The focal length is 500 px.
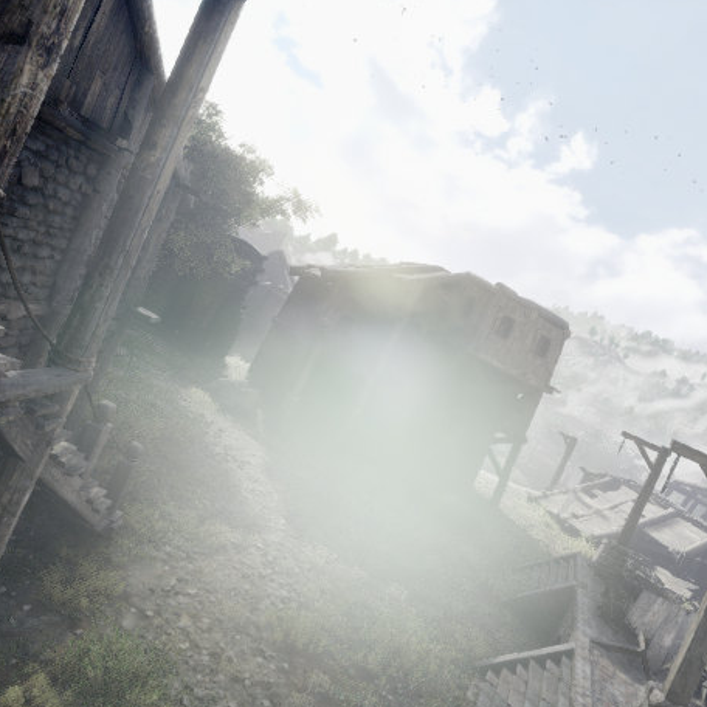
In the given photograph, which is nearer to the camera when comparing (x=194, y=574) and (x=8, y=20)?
(x=8, y=20)

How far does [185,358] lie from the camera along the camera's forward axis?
78.4ft

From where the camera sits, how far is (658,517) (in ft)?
89.0

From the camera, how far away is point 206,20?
554cm

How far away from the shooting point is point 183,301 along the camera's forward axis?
32096 millimetres

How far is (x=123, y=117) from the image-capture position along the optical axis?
27.1ft

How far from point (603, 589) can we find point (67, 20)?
1804 cm

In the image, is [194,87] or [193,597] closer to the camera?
[194,87]

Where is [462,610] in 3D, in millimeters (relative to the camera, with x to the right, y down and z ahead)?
(2891, 6604, 13217)

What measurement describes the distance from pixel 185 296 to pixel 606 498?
2889 cm

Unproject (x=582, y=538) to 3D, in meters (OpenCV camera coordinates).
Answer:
(11.71, 9.35, 25.19)

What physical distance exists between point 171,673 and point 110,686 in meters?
1.18

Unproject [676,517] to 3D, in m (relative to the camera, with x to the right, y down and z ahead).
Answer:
(18.34, 9.18, 27.49)

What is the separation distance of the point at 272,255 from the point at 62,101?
140 feet

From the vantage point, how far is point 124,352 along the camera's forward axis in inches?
800

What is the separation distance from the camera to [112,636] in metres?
7.94

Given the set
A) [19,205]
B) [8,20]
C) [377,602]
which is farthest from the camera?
[377,602]

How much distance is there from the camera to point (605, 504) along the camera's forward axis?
2923cm

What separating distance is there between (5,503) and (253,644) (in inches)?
194

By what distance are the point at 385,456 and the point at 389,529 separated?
5.37 meters

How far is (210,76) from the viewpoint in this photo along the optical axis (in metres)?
5.77

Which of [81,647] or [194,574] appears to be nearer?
[81,647]

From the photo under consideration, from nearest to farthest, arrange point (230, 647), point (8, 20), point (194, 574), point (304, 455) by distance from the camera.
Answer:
point (8, 20), point (230, 647), point (194, 574), point (304, 455)
